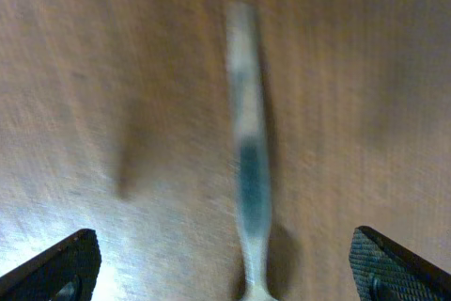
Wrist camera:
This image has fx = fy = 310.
Before grasping the thin silver utensil seen at (255, 212), does the gripper need to go left? Return a boolean.
=> False
